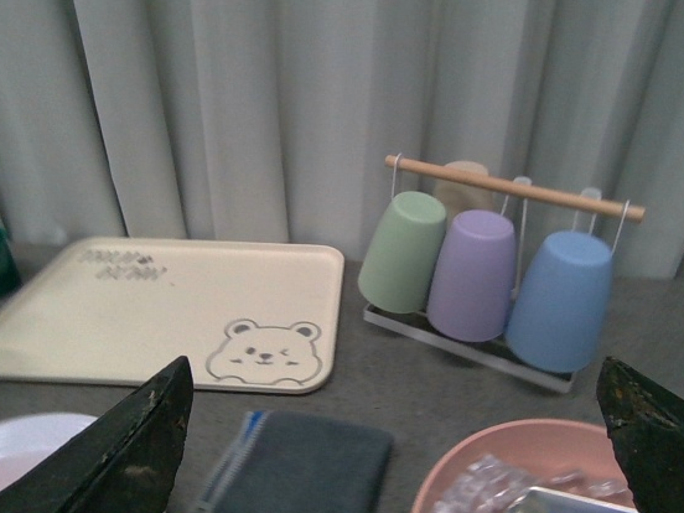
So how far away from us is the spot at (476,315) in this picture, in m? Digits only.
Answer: 0.45
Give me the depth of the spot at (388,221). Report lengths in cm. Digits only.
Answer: 47
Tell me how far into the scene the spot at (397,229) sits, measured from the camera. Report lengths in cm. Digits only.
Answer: 46
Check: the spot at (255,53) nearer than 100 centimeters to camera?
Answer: yes
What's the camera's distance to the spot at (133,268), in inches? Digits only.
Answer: 26
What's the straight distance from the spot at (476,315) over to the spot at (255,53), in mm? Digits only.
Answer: 371
